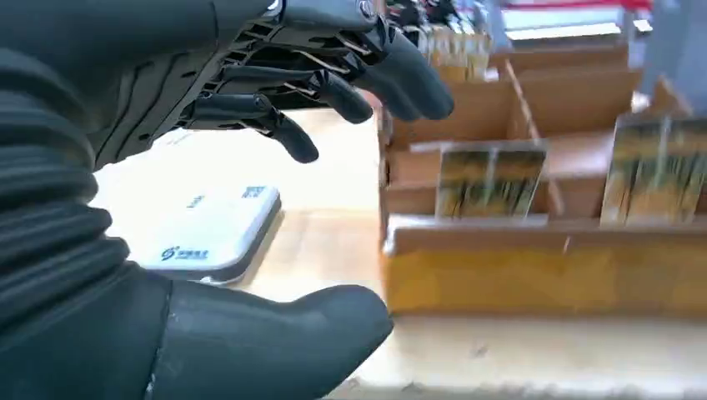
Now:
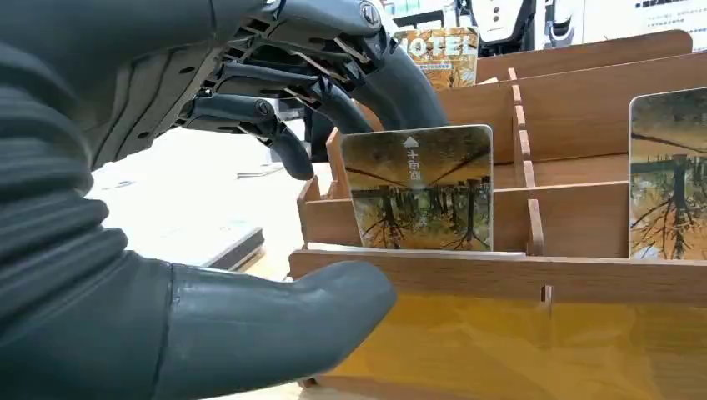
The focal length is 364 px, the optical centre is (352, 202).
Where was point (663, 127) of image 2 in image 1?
[634, 139]
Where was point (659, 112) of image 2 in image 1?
[634, 130]
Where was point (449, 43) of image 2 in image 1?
[468, 45]
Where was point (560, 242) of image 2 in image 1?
[563, 208]
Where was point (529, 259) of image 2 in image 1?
[560, 224]
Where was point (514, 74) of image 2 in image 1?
[511, 68]
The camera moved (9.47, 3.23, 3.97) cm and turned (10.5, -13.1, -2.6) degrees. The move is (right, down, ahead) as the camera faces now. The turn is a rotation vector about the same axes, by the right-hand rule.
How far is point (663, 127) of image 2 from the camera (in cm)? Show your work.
In image 1: (634, 139)
Lens distortion: small
With the camera's turn undone = (634, 139) rotated by (-10.5, 13.1, 2.6) degrees = (795, 217)
Shift in x = 795 - 663 = 132 px
Pixels from centre = 795 - 352 = 443 px
Depth = (focal length · move right - pixels from centre · move ahead) / shift = (364 · 9.47 - 443 · 3.97) / 132 = (3447.08 - 1758.71) / 132 = 1688.37 / 132 = 12.8 cm
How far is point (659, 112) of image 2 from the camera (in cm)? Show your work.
In image 1: (634, 130)
Lens distortion: small
With the camera's turn undone = (634, 130) rotated by (-10.5, 13.1, 2.6) degrees = (794, 206)
Shift in x = 794 - 659 = 135 px
Pixels from centre = 794 - 352 = 442 px
Depth = (focal length · move right - pixels from centre · move ahead) / shift = (364 · 9.47 - 442 · 3.97) / 135 = (3447.08 - 1754.74) / 135 = 1692.34 / 135 = 12.5 cm
